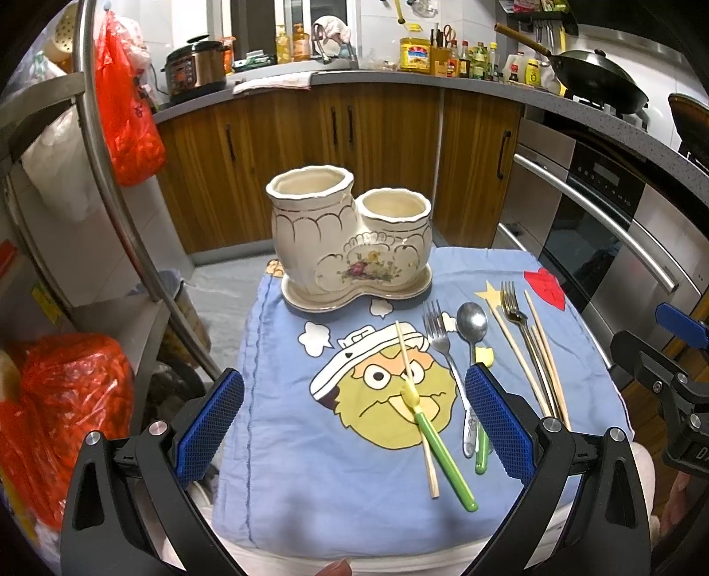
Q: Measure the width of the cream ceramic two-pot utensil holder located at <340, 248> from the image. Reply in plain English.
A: Maybe 15.9 cm.
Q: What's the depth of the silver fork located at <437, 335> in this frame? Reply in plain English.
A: About 30.0 cm.
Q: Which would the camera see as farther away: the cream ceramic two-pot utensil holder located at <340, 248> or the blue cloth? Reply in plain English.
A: The cream ceramic two-pot utensil holder is further away.
